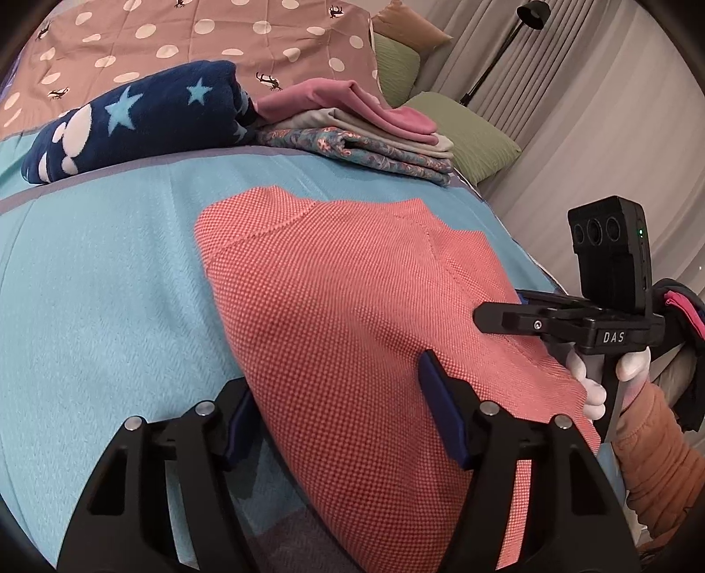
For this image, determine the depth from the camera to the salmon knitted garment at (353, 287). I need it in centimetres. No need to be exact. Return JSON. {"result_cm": 11}
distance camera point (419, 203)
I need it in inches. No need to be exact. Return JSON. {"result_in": 8}
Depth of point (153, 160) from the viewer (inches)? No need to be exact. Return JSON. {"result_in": 7}
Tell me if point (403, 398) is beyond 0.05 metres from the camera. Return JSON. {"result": true}
